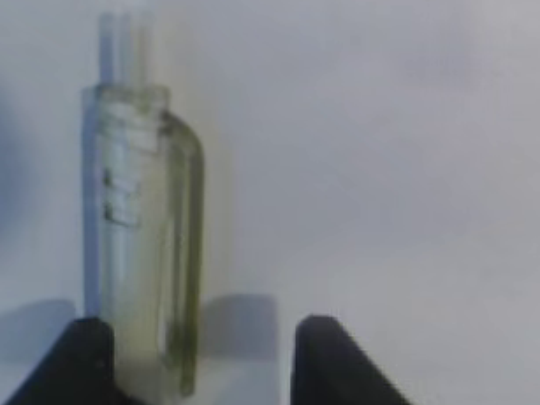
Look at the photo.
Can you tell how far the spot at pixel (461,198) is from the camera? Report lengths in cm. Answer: That's 13.3 centimeters.
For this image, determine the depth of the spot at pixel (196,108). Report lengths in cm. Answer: I'd say 12.4 centimeters.
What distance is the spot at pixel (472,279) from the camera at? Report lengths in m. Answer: Maybe 0.136 meters.
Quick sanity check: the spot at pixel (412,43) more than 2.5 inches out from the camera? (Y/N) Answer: Y
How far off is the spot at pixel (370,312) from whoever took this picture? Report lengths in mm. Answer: Around 136 millimeters.
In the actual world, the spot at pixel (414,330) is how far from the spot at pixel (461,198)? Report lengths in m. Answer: That's roughly 0.022 meters.
